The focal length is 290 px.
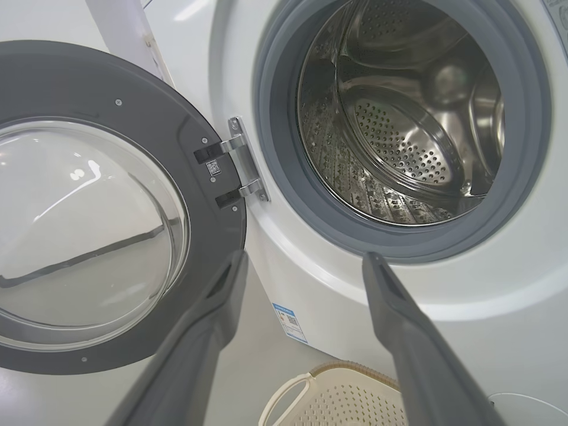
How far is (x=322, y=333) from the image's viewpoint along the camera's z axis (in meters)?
0.554

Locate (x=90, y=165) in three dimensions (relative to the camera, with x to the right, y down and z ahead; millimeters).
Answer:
(-228, -55, 349)

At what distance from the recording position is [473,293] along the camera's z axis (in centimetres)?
32.4

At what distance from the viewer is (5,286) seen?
36.5cm

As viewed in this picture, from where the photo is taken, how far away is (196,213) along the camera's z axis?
0.426 meters

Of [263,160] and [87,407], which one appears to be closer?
[263,160]

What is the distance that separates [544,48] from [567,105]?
44 mm

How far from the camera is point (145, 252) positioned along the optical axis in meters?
0.410

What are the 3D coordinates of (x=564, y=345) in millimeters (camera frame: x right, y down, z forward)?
(275, 130, 265)

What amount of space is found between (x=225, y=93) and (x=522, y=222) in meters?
0.382

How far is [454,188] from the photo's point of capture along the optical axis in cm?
58.1

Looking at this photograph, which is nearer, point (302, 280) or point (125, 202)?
point (125, 202)

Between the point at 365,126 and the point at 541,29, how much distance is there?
45.2 centimetres

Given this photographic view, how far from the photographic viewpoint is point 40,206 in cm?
34.6

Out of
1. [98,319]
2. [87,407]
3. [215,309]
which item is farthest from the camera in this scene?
[87,407]

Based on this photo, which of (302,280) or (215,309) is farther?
(302,280)

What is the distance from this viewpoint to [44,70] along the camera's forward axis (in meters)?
0.329

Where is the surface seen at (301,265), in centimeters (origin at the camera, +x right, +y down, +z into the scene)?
(2.9, 8.7, 48.4)

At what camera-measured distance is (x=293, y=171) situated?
0.434m

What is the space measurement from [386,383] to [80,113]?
51.5cm

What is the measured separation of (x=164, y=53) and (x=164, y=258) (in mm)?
296

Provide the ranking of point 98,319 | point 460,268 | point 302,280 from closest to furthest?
point 460,268
point 98,319
point 302,280

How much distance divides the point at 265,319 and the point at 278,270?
28.4 cm
